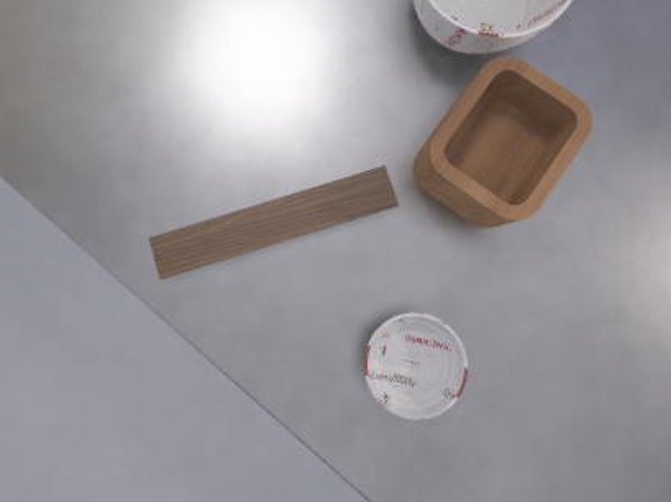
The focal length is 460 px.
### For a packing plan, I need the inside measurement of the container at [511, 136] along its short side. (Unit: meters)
~0.054 m

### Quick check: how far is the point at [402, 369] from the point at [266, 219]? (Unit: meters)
~0.125 m

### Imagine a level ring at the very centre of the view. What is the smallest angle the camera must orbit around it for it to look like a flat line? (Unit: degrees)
~84 deg

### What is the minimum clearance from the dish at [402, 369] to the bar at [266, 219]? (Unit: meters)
~0.064 m

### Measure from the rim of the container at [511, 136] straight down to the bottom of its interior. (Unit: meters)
~0.030 m

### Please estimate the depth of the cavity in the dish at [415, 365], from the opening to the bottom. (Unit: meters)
~0.012 m

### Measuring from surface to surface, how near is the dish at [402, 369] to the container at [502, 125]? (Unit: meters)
~0.065 m

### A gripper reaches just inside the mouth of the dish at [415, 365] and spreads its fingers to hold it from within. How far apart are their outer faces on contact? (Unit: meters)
~0.057 m

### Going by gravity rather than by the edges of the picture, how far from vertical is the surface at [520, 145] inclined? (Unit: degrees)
~90 deg

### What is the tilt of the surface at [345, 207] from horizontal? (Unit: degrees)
~0 deg

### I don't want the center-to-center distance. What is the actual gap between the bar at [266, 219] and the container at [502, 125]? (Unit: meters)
~0.017 m

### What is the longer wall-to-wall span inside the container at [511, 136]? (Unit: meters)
~0.068 m

